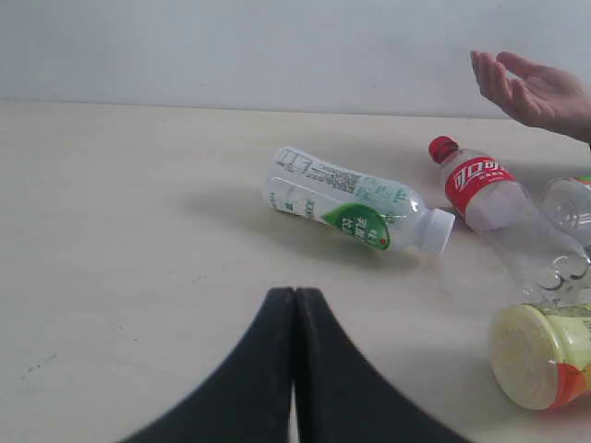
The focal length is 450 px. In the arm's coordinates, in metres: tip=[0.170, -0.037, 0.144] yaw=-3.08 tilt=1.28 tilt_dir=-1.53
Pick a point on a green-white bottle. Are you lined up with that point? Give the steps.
Green-white bottle: pixel (355, 210)
Spot straight below the gripper: below the picture
Offset right in the picture ~ 0.066 m
Offset up in the picture ~ 0.237 m
Picture right, in the arm's axes = (cos(yaw), sin(yaw)) = (cos(-3.08), sin(-3.08)) = (-0.998, -0.062)
Picture up, in the arm's axes = (-sin(yaw), cos(yaw)) = (0.062, -0.998)
Move = offset right * picture right + offset up * picture up = 0.066 * (-0.998, -0.062) + 0.237 * (0.062, -0.998) = (-0.051, -0.241) m
Goal = tip + move = (0.170, -0.037) + (-0.051, -0.241) = (0.119, -0.278) m
Distance to move = sqrt((-0.051)**2 + (-0.241)**2) = 0.246 m
Lined up (within 0.02 m)? 0.246 >= 0.02, so no
